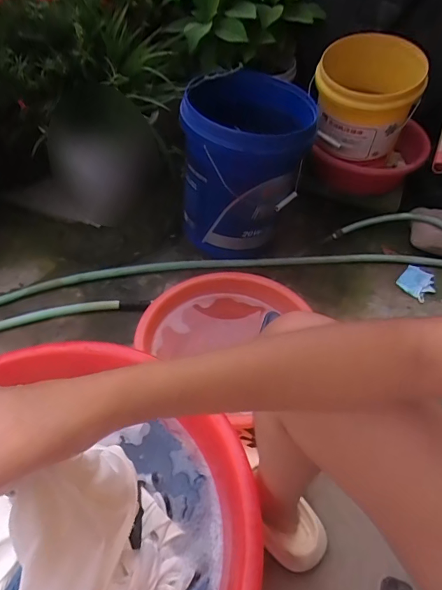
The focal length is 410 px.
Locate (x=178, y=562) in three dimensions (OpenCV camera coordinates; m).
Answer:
(-0.058, 0.360, 0.559)

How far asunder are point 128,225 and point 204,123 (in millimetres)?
371

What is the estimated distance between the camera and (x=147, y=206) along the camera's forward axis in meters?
1.114

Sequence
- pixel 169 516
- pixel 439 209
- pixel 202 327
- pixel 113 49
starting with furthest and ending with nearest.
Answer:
pixel 439 209, pixel 113 49, pixel 202 327, pixel 169 516

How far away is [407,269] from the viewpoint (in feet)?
3.479

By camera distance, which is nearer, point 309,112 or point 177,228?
point 309,112

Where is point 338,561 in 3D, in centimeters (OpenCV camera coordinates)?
(18.2, 41.2, 64.3)

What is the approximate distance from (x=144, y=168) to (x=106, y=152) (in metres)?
0.110

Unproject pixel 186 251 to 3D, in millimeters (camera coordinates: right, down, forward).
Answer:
(-93, -119, 1130)

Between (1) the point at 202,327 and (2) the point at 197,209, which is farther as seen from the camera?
(2) the point at 197,209

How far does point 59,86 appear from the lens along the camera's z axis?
1011 millimetres

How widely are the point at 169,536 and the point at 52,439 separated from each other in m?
0.456

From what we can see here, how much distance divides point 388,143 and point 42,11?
0.876 m

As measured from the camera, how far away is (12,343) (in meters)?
0.926

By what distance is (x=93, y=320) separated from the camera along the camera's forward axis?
38.48 inches

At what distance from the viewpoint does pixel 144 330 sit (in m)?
0.850

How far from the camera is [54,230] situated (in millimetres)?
1122

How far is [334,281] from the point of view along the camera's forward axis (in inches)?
42.12

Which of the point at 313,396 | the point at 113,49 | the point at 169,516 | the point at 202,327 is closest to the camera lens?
the point at 313,396

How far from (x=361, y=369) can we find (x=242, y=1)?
1326 mm

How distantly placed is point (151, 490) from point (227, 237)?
0.622m

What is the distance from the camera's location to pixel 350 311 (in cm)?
103.7

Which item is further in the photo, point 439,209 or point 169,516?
point 439,209
